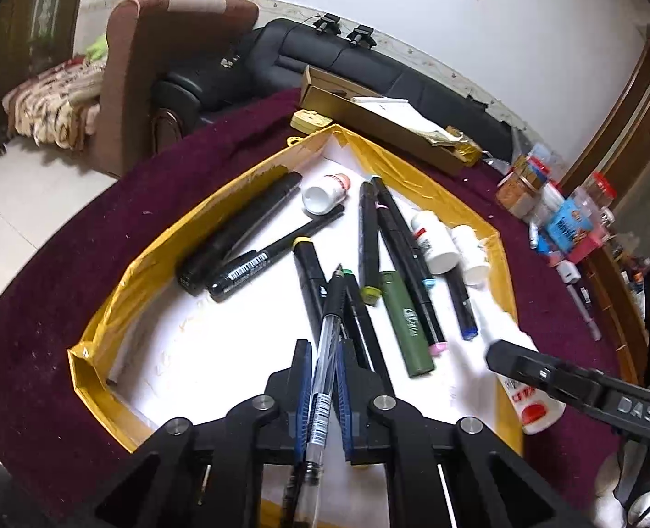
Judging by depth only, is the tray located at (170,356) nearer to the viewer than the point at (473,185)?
yes
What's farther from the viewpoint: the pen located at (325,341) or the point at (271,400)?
the pen located at (325,341)
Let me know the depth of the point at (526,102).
about 122.2cm
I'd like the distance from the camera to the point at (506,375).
about 12.1cm
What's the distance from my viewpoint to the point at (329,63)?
about 121.0cm
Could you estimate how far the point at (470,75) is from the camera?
about 124.2cm
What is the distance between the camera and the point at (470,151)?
about 54.9cm
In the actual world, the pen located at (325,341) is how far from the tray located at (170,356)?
about 7.7cm
